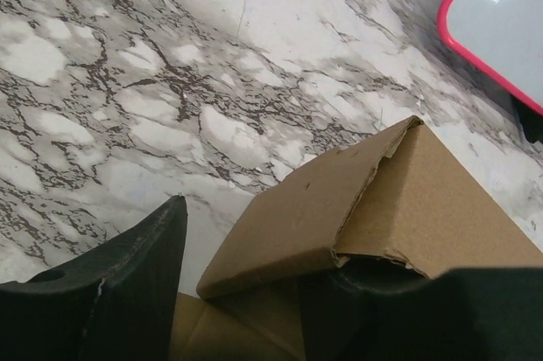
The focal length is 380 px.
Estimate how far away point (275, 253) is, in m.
0.10
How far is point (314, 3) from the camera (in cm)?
25.9
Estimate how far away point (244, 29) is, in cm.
21.5
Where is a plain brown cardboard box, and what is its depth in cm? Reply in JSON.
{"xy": [411, 214], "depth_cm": 8.2}
